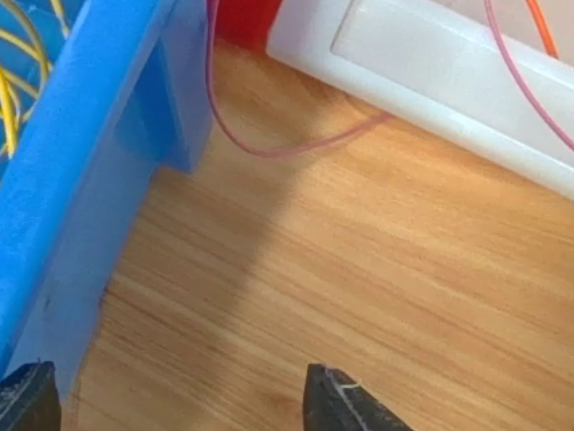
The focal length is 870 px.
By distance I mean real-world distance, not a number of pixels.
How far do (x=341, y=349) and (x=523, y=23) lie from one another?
102 millimetres

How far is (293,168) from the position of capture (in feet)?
0.803

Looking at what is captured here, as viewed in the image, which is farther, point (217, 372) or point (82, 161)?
point (217, 372)

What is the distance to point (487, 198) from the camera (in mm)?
246

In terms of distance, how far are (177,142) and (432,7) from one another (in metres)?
0.067

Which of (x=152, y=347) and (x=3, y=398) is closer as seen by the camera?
(x=3, y=398)

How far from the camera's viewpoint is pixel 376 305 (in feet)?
0.783

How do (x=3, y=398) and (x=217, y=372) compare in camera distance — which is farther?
(x=217, y=372)

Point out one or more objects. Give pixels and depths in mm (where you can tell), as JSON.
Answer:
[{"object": "white bin", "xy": [479, 87], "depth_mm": 212}, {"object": "bin wall", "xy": [121, 108]}]

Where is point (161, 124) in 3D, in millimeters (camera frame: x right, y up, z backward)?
(-30, 21, -203)

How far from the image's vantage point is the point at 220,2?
21.4 centimetres

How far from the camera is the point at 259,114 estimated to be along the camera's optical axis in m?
0.247

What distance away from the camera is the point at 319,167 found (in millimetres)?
245

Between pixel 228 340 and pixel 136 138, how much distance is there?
0.211 ft

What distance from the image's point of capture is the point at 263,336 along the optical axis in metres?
0.235

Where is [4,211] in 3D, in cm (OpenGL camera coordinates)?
(-4.3, 0.1, -12.7)

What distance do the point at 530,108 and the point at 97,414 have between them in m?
0.134

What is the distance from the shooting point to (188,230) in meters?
0.239
